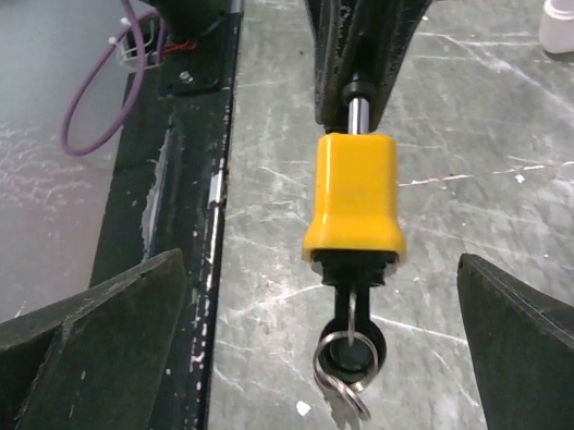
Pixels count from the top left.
the depth at the surface at (32, 84)? Round it. 61 cm
the depth at the surface at (254, 394)? Round it. 36 cm
the depth at the surface at (554, 212)? Round it. 34 cm
the depth at the surface at (504, 338)? Round it. 10 cm
the depth at the surface at (110, 8)? Round it. 63 cm
